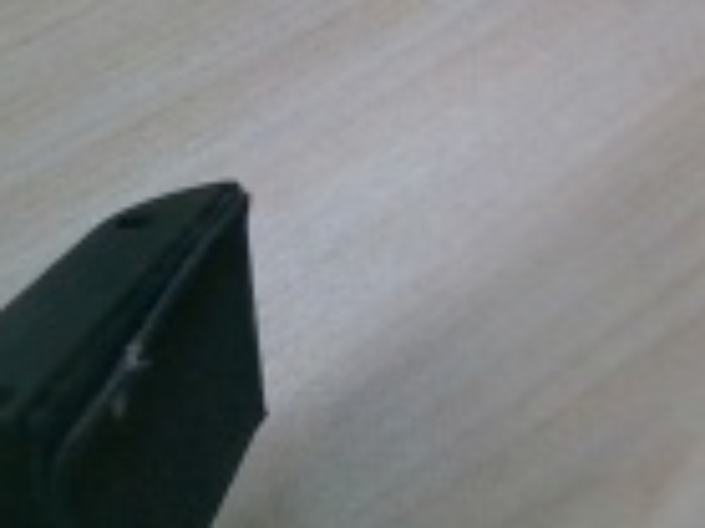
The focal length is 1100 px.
If you measured from the camera, would pixel 154,449 or pixel 646,129 be closer? Reply in plain English.
Comparing how far pixel 154,449 and pixel 646,129 are from the camera, the nearer is pixel 154,449.
Say the depth of pixel 174,251. In cm, please. Reply in plain English.
The distance from the camera to pixel 174,251 is 8.8 cm.
How far back from the lens is pixel 499,195 (cm)? Reply in plain English.
The depth of pixel 499,195 is 14.9 cm.
Looking at this photo, what's the depth of pixel 479,403 (cm)? Reply in plain English.
Pixel 479,403 appears at a camera distance of 13.8 cm.
Camera distance of pixel 342,93 (cm)? Reply in plain English.
The distance from the camera to pixel 342,93 is 15.2 cm.
How much distance lies between pixel 342,93 and pixel 479,403, point to point (cm)? Reply in plain English.
The vector from pixel 342,93 to pixel 479,403 has a length of 4.6 cm.
